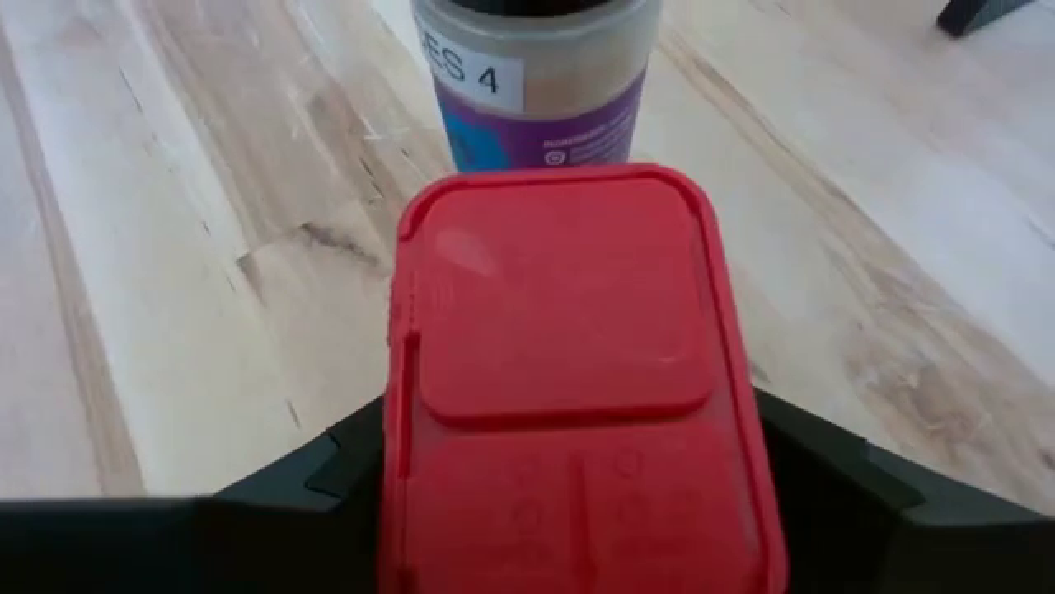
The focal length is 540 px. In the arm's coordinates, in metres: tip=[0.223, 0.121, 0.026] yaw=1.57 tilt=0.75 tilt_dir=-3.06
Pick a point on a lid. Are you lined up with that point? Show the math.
Lid: pixel (567, 357)
Going straight down, the gripper lands at: (580, 391)
Offset right in the image ≈ -0.003 m
Offset up in the image ≈ -0.004 m
Image right, in the arm's axes = (cos(yaw), sin(yaw)) = (cos(1.57), sin(1.57)) = (0.001, 1.000)
Image up, in the arm's axes = (-sin(yaw), cos(yaw)) = (-1.000, 0.001)
Move = offset right × image right + offset up × image up = -0.003 × (0.001, 1.000) + (-0.004) × (-1.000, 0.001) = (0.004, -0.003) m
New position = tip + move = (0.223, 0.121) + (0.004, -0.003) = (0.227, 0.118) m
Distance to move = √(0.004² + (-0.003)²) = 0.005 m
Lined up (within 0.02 m)? 0.005 < 0.02, so yes
